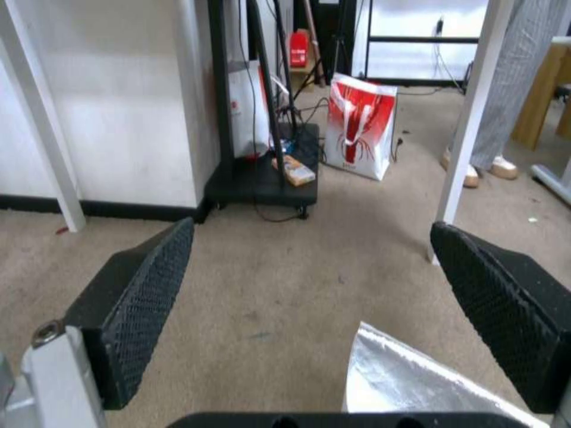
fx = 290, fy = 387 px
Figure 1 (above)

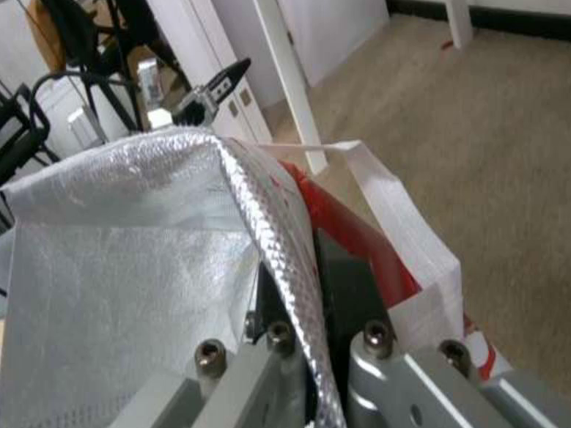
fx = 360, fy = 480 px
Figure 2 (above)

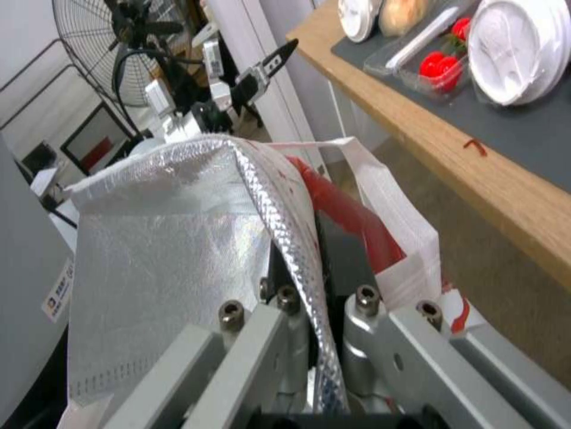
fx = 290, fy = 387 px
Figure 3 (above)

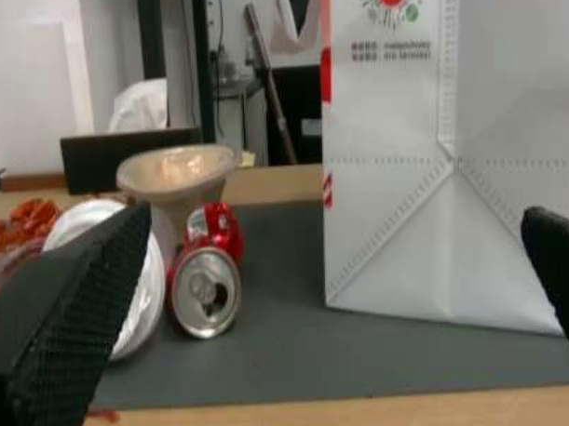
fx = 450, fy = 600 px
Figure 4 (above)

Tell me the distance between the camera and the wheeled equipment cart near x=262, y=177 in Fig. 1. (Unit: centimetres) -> Somewhere near 113.3 centimetres.
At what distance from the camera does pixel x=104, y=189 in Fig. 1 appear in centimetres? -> Pixel x=104, y=189 in Fig. 1 sits about 103.8 centimetres away.
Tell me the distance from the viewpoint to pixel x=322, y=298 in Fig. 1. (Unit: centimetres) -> I'd estimate 79.8 centimetres.
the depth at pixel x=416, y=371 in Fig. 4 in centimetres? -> That's 29.7 centimetres.
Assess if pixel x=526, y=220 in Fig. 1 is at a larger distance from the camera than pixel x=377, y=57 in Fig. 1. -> no
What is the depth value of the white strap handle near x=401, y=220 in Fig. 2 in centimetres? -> It's roughly 17.8 centimetres from the lens.
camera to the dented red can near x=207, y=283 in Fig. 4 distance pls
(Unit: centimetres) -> Estimated at 34.4 centimetres.
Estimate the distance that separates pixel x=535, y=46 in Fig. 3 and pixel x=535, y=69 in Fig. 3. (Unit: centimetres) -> Best guess: 1.4 centimetres.
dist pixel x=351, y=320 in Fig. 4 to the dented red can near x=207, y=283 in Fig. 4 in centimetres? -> Approximately 11.6 centimetres.
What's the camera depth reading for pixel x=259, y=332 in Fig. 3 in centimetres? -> I'd say 7.7 centimetres.
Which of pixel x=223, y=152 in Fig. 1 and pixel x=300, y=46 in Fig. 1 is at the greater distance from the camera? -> Pixel x=300, y=46 in Fig. 1.
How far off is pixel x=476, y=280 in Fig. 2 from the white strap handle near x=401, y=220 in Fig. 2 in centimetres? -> That's roughly 55.5 centimetres.
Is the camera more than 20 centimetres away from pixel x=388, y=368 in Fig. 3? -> no
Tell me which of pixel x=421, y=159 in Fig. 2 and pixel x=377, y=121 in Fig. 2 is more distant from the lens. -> That's pixel x=377, y=121 in Fig. 2.
